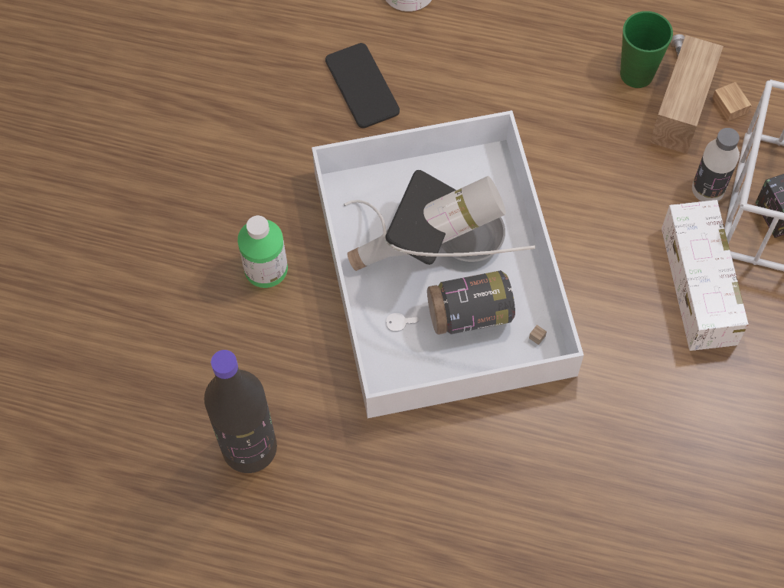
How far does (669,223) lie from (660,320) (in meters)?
0.139

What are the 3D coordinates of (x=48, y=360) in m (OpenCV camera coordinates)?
(-0.485, 0.094, 1.991)

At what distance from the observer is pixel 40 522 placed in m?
1.890

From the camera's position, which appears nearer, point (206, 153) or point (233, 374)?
point (233, 374)

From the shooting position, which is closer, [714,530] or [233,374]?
[233,374]

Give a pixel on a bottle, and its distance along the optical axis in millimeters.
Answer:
[240, 416], 1740 millimeters

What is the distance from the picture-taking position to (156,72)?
2200 mm

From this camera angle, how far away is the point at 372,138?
2.057 meters

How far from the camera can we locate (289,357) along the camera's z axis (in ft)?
6.527

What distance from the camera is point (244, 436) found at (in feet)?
5.861

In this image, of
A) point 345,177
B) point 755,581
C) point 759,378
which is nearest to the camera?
point 755,581

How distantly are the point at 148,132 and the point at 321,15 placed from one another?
33.8 cm

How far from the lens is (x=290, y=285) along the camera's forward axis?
6.687 ft

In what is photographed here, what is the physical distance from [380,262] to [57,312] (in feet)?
1.542

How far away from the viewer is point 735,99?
7.029 ft

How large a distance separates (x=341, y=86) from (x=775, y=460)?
85.2cm

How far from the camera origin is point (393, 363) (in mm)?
1981

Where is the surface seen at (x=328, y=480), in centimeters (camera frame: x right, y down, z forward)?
(-8.6, 25.3, 191.1)
